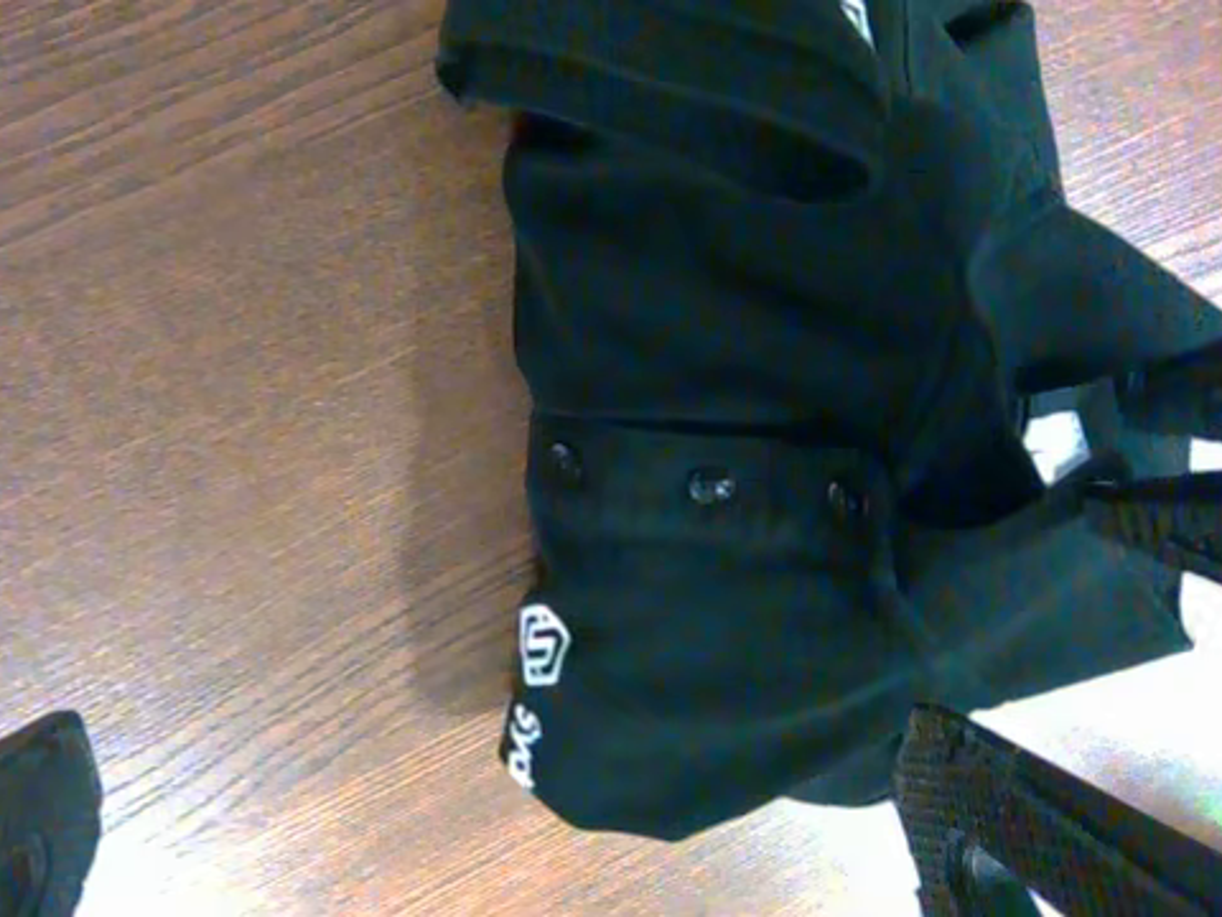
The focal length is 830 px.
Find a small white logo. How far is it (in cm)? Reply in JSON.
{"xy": [540, 650], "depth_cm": 22.7}
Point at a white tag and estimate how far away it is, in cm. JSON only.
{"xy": [1057, 447], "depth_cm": 26.2}
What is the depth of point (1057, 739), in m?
0.333
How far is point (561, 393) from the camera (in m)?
0.213
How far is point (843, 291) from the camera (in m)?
0.203
